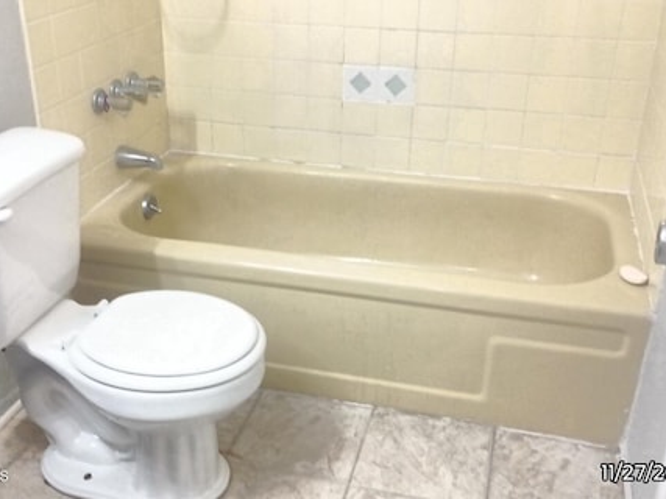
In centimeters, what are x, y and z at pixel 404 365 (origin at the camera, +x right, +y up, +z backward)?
(19, -30, -215)

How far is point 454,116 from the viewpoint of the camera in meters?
2.53

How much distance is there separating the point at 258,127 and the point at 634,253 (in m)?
1.22

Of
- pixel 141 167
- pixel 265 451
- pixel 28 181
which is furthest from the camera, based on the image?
pixel 141 167

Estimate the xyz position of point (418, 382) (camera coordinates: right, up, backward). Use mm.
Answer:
(223, -349, -2162)

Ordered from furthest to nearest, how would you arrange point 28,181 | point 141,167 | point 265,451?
point 141,167, point 265,451, point 28,181

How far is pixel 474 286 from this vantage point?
6.60 ft

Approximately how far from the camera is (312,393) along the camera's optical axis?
225 cm

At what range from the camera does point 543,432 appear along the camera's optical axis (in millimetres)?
2126

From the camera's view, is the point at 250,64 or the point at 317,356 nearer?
the point at 317,356

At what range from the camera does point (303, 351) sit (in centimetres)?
220

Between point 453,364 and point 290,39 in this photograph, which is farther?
point 290,39

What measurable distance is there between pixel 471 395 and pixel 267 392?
557mm

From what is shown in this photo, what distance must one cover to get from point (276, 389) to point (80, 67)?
1022mm

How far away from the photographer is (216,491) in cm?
188

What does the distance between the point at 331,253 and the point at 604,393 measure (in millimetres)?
1019

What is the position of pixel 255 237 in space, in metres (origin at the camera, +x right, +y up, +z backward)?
(-0.26, 0.04, -2.76)

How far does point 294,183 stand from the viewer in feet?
8.81

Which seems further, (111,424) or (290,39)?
(290,39)

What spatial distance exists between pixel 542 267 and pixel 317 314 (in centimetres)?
82

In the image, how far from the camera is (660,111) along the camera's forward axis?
2131 mm

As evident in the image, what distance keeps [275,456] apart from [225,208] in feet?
3.25

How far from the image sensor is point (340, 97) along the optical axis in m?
2.59
